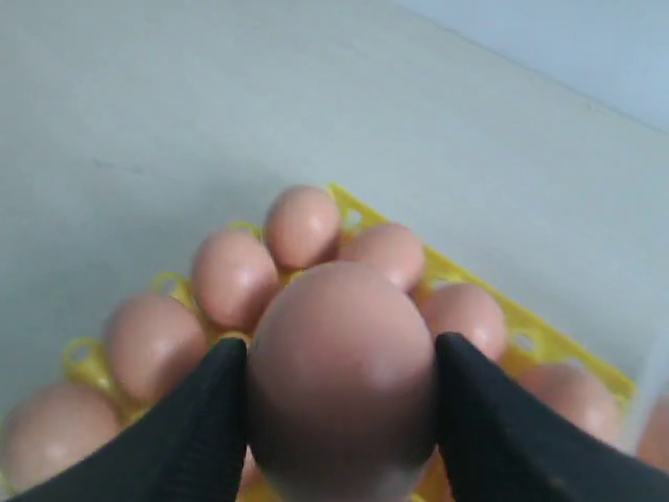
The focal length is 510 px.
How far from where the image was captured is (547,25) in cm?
45.4

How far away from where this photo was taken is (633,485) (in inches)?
2.41

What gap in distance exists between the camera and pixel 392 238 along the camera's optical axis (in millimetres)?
249

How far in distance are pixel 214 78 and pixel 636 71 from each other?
1.144ft

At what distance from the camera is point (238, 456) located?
107 mm

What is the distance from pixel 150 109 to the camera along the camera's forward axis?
0.419 m

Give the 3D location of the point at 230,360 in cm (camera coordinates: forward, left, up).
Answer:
(10.3, 2.0, -2.6)

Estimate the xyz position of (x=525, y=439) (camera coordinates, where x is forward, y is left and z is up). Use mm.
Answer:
(74, -27, -30)

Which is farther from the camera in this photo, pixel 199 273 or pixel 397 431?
pixel 199 273

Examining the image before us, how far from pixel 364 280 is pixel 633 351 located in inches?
10.10

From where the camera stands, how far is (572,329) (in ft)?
1.002

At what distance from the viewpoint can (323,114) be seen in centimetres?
42.7

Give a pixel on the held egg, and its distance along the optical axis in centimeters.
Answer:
[339,313], 10.1 centimeters

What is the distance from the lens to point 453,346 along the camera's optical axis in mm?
107

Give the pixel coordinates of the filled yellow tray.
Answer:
(455, 273)

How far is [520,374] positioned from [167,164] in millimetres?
279

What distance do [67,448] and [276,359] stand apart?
0.445ft

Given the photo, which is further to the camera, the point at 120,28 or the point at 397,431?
the point at 120,28

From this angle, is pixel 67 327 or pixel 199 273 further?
pixel 67 327
